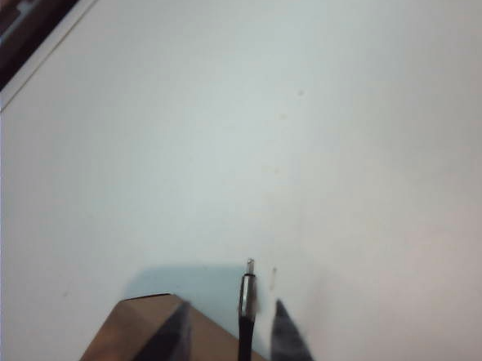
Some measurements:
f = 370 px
Question: Say how far the tool tip is from the cardboard box located at (140, 332). Round it. Say it as you would aloud.
Answer: Ten centimetres.

